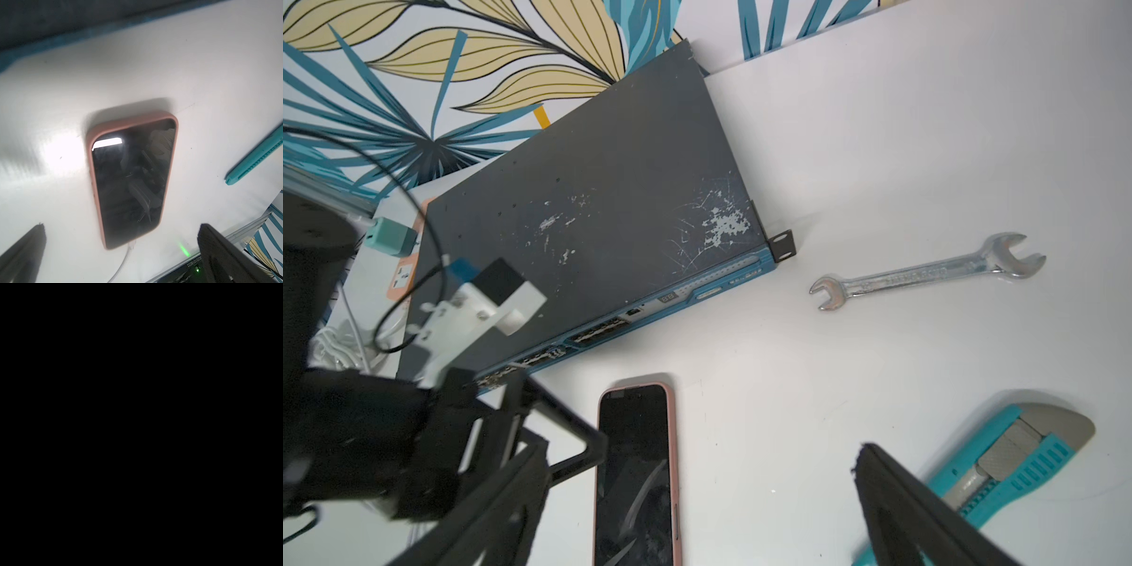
Operator: In the left-right direction, how far is the phone near [130, 181] from the fingers in cm? Leave out the unit. Count left as positive.
Robot: -0.8
Operator: Please estimate how far the phone near [130, 181] lies ahead of the gripper tips along its pointing axis. I need it in cm. Leave out the unit.
Robot: 4.4
